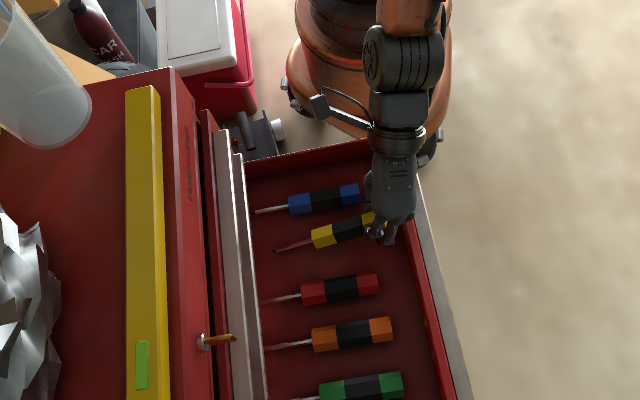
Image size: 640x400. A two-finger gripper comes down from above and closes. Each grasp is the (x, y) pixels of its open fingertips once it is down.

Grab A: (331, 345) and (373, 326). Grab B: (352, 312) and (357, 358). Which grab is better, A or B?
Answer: B

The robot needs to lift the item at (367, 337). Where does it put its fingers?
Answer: [[349, 315], [356, 356]]

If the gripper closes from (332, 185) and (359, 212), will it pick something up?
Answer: Yes

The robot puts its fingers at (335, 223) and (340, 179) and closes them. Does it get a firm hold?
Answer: Yes

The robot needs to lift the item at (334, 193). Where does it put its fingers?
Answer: [[304, 189], [348, 216]]

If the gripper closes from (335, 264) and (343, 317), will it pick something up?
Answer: Yes

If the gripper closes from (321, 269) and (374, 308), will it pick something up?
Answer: Yes

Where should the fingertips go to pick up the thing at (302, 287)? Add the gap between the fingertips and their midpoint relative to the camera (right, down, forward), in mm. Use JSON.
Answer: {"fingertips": [[337, 272], [343, 309]], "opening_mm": 51, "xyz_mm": [27, 119, 719]}

